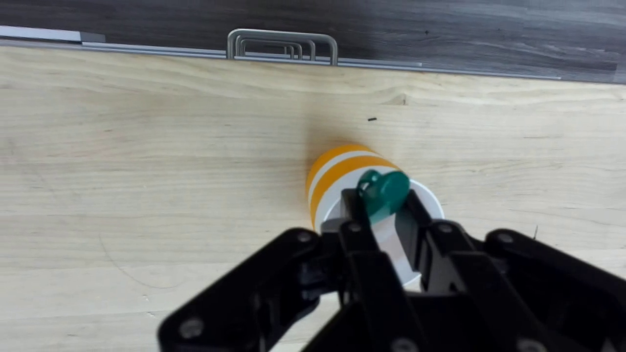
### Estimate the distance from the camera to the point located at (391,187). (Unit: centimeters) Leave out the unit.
14.9

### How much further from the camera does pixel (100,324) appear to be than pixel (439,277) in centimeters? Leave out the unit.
16.6

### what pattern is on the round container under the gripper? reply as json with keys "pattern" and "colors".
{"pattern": "stripes", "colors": ["orange", "white"]}

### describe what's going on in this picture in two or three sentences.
a black gripper is holding a small teal-green object over a white and orange striped cup-like thing. they're above a pale wooden surface, with metal handles along its far edge and a dark grey wood-look floor beyond it.

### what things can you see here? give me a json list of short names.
["black gripper", "teal-green object", "white and orange cup-like object", "pale wooden surface", "metal handles", "dark grey wood-look floor"]

